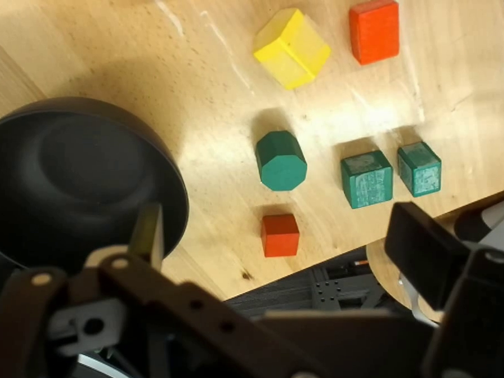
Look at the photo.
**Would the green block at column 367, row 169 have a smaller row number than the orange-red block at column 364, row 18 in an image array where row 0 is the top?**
No.

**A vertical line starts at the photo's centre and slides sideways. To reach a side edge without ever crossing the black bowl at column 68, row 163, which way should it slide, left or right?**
Right.

